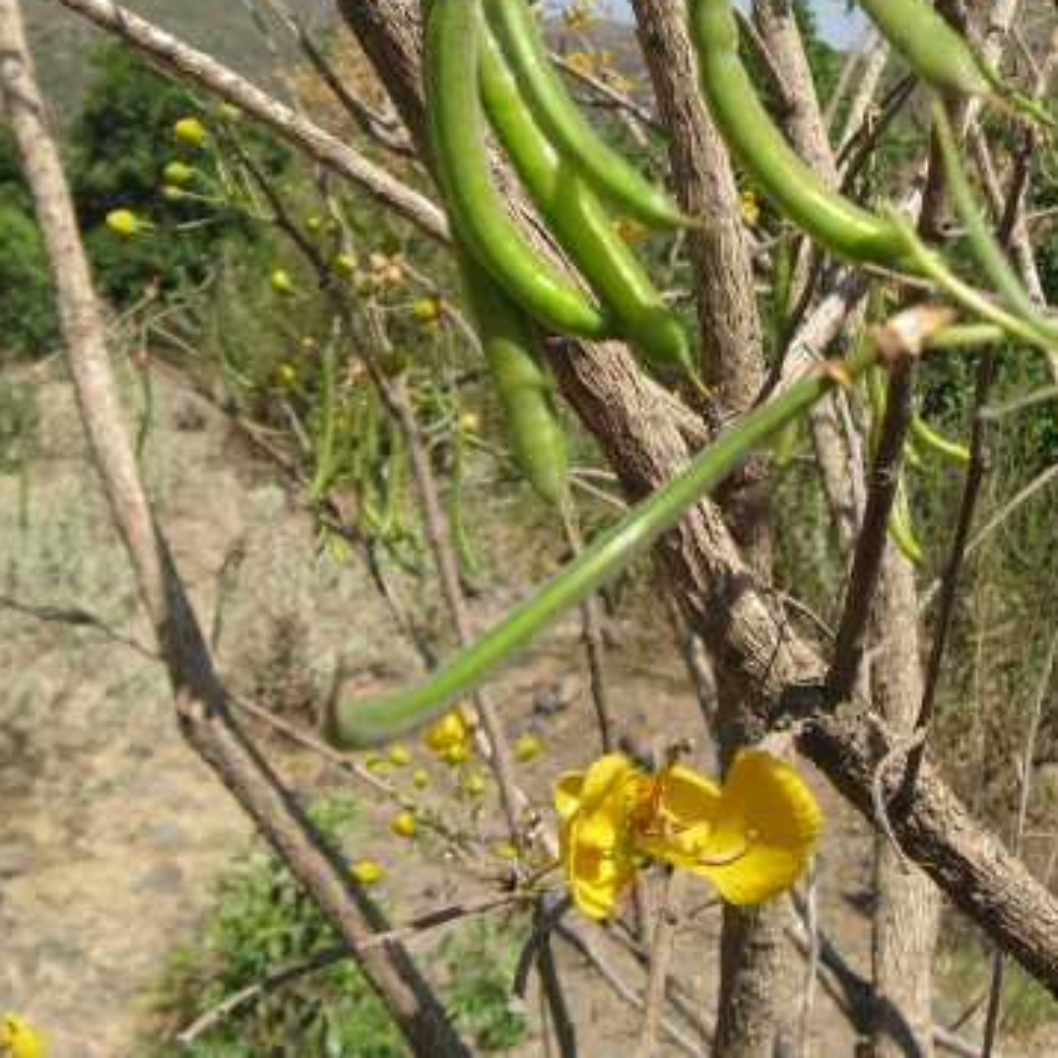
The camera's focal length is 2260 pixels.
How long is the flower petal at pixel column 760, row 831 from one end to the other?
Probably 2.7cm.
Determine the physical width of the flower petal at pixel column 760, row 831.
Maybe 1.8cm.
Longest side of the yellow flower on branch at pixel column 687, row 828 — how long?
Maybe 4.8cm.
